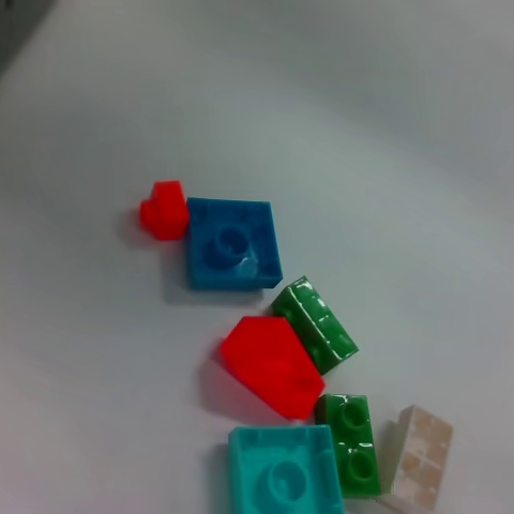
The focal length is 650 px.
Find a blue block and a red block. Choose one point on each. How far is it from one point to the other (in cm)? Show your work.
Blue block: pixel (284, 470), depth ≈ 19.8 cm
Red block: pixel (262, 352), depth ≈ 20.8 cm
Gap in the image plane ≈ 3.5 cm
Depth gap = 20.8 − 19.8 = 1.0 cm
Straight-line distance = √(gap in the image plane² + depth gap²) = √(3.5² + 1.0²) = 3.6 cm
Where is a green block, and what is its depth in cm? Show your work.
Location: (319, 331)
Opposite edges: (285, 289), (341, 361)
Size in pixels = √((341 − 285)² + (361 − 289)²) = 91 px
Actual size ≈ 3.0 cm
Depth = focal length × actual size / size in pixels = 650 × 3.0 / 91 = 21.4 cm
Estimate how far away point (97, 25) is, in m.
0.274
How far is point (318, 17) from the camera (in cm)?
31.7
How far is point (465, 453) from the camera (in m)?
0.230
